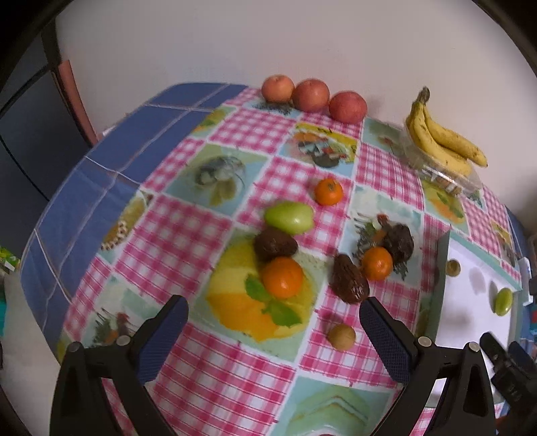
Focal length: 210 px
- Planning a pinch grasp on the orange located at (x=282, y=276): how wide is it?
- 3.8 cm
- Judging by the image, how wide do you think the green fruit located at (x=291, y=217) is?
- 3.3 cm
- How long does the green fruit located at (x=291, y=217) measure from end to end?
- 5.1 cm
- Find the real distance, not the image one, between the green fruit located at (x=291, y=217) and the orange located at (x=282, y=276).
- 6.2 cm
